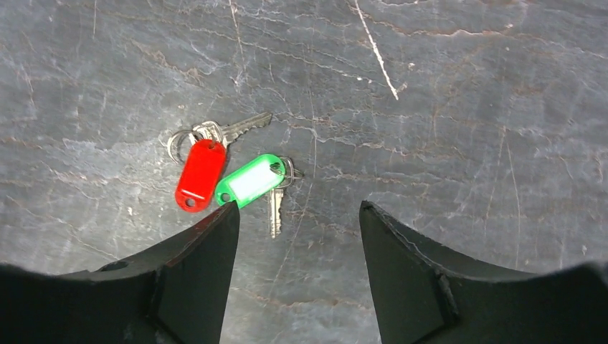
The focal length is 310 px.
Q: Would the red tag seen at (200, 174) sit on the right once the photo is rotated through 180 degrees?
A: yes
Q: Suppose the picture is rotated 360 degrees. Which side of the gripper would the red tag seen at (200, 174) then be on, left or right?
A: left
